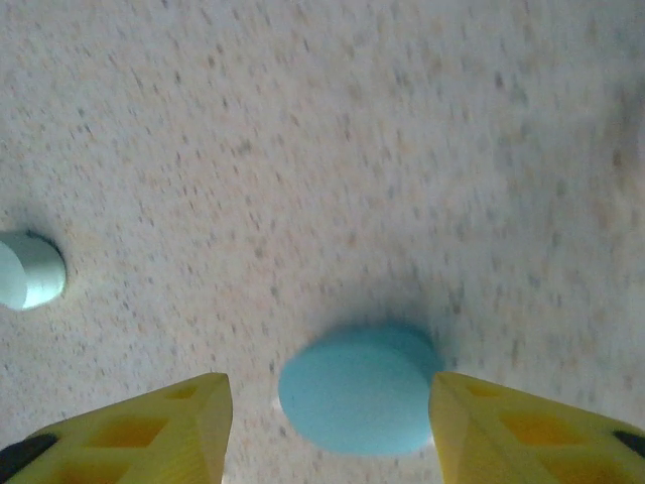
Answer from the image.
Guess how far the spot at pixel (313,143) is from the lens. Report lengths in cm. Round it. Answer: Depth: 15 centimetres.
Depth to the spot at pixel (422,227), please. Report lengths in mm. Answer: 135 millimetres, roughly.
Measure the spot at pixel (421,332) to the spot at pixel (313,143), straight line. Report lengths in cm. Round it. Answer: Just about 8 centimetres.
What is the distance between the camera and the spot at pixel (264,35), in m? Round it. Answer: It's 0.15 metres away.
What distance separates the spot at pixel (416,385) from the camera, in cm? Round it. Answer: The camera is 12 centimetres from the spot at pixel (416,385).
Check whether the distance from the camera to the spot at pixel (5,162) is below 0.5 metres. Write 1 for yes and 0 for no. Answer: 1
